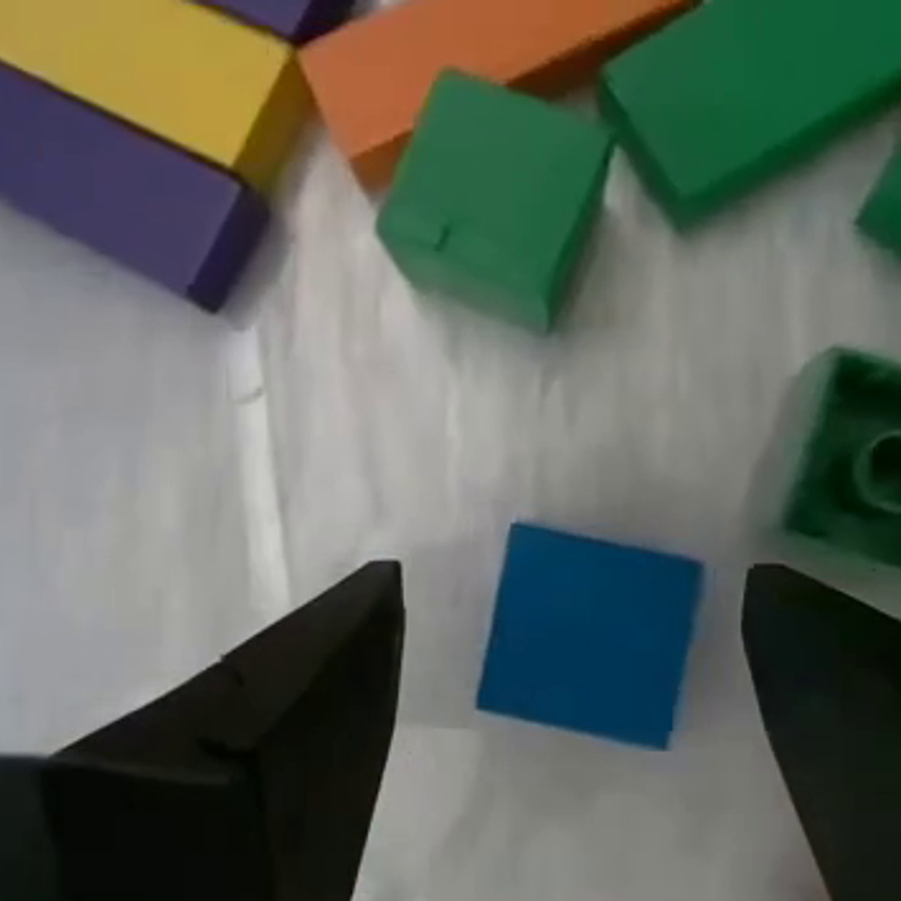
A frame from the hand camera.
**Question:** If the yellow bar is nudged a bit to the right in the camera view, does the horizontal gap between it and the orange block near (534, 46) shrink?
**Answer:** yes

**Question:** Treated as a south-up map, would the small blue cube near (597, 597) lie to the south of the yellow bar?
**Answer:** no

**Question:** If the orange block near (534, 46) and the yellow bar were accidentally swapped, on which side of the yellow bar would the orange block near (534, 46) then be, left or right?
**Answer:** left

